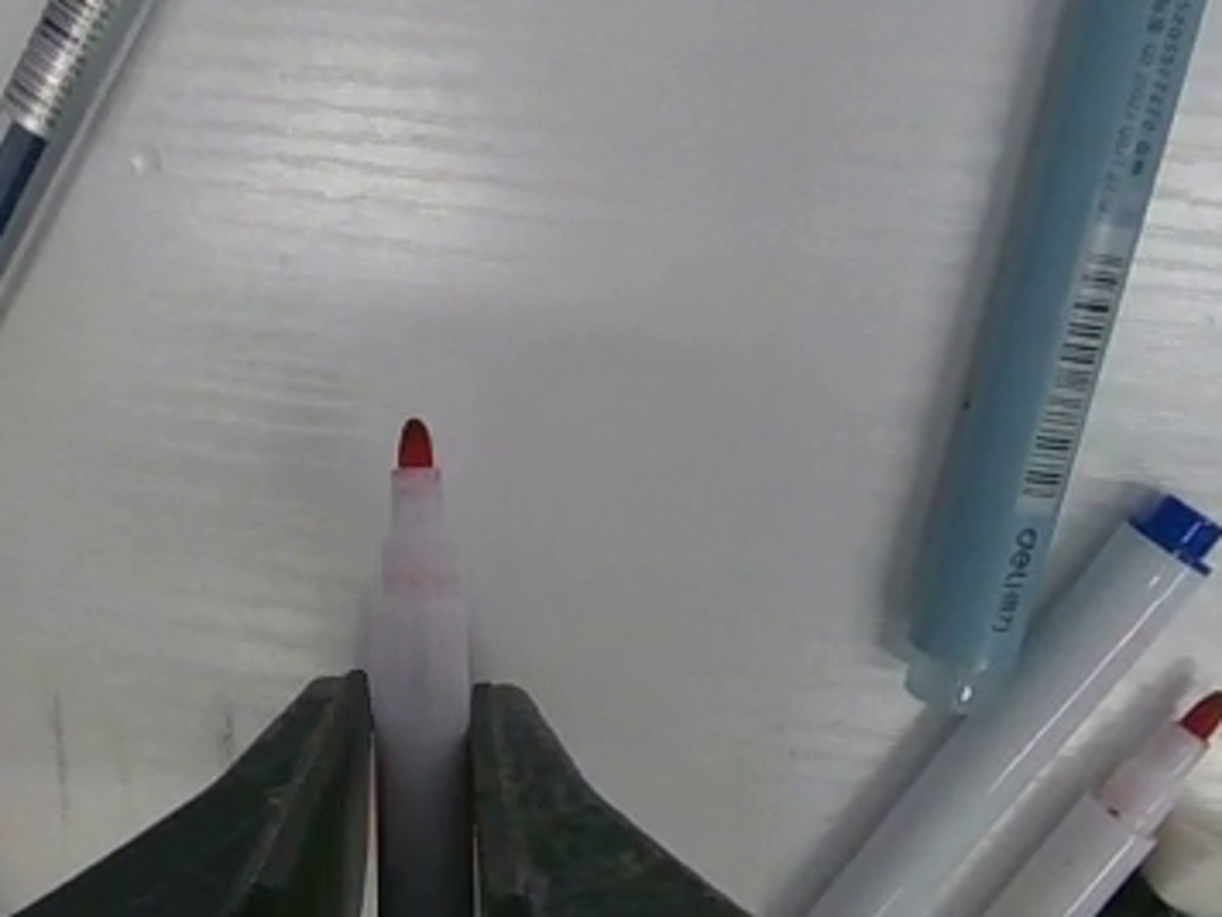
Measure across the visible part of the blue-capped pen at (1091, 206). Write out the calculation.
Actual size ≈ 1.1 cm
Endpoints: (1027, 188), (1139, 220)
Size in the image = √((1139 − 1027)² + (220 − 188)²) = 116 px
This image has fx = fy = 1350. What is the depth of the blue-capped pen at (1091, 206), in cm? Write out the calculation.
Distance from the camera = focal length × actual size ÷ size in the image = 1350 × 1.1 ÷ 116 = 12.8 cm
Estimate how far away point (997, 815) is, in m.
0.151
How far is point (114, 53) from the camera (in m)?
0.133
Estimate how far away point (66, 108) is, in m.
0.134
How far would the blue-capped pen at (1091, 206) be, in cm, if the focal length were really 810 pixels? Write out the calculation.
Distance from the camera = focal length × actual size ÷ size in the image = 810 × 1.1 ÷ 116 = 7.7 cm
